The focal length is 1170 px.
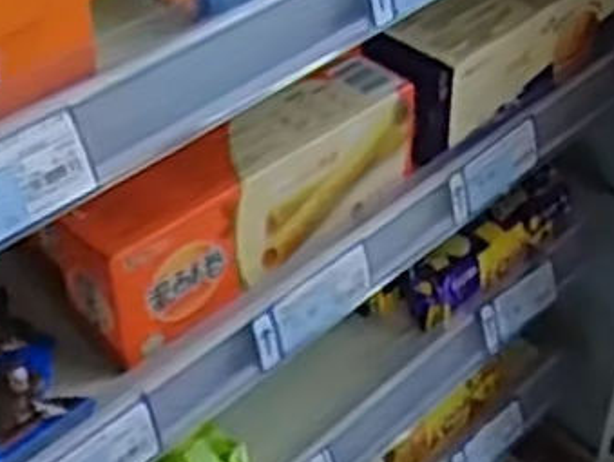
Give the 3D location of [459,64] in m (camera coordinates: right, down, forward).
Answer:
(0.098, -0.107, 0.746)

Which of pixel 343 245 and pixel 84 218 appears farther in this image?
pixel 343 245

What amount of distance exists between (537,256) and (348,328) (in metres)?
0.166

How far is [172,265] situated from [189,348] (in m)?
0.051

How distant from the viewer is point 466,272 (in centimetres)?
91.1

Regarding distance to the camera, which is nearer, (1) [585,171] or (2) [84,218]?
(2) [84,218]

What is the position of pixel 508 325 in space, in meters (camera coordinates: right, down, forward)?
(0.164, 0.077, 0.954)

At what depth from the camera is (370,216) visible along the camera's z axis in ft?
2.457

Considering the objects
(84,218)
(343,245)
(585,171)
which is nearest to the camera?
(84,218)

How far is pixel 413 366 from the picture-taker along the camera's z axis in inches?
35.89

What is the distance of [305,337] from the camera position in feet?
2.309

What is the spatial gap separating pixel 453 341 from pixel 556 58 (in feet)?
0.792

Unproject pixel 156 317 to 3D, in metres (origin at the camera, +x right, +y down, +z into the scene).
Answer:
(-0.081, 0.047, 0.657)

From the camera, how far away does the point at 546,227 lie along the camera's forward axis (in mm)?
966

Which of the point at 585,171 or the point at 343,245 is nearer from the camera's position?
the point at 343,245

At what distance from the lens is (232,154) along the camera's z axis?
2.217ft

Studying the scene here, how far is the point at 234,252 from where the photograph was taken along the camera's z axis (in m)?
0.677

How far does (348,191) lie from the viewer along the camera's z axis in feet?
2.364

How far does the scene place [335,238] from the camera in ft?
2.392

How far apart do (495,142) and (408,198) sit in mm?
87

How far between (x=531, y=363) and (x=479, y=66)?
434mm

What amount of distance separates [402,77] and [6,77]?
1.056 ft

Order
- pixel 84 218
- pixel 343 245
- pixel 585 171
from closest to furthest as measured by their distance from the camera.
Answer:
pixel 84 218
pixel 343 245
pixel 585 171
